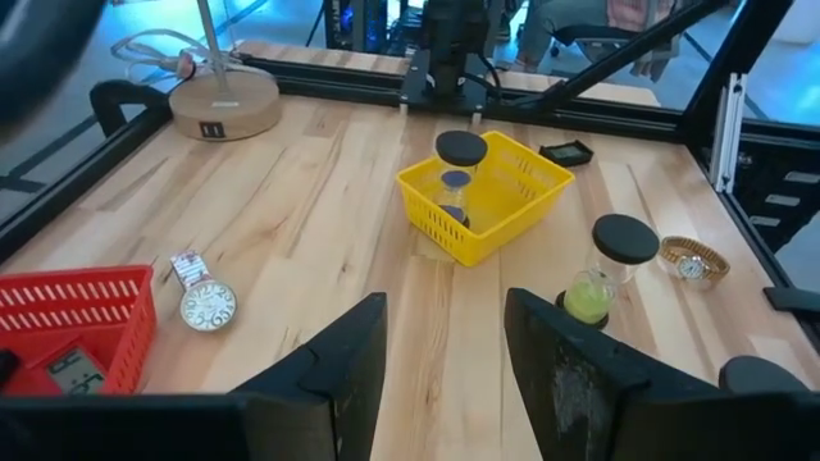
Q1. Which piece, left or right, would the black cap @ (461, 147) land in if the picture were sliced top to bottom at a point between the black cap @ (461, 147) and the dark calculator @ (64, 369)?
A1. right

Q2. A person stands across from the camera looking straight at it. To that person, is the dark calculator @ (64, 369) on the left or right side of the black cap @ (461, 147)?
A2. right

